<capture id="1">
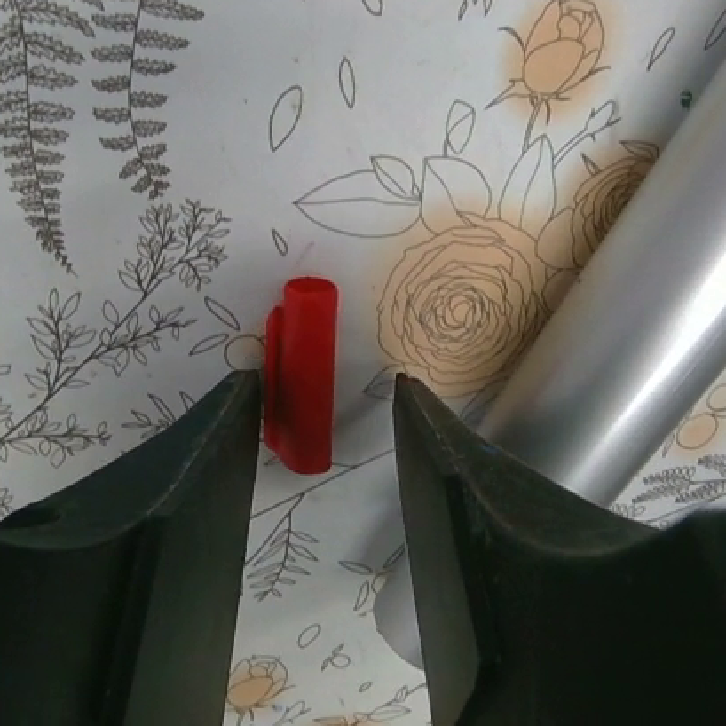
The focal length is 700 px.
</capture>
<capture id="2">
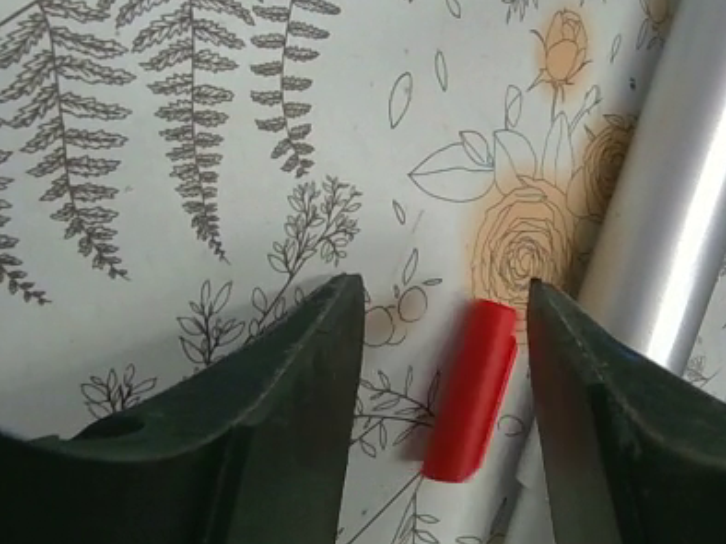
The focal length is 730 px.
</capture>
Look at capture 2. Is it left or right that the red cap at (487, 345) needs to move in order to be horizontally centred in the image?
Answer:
Left.
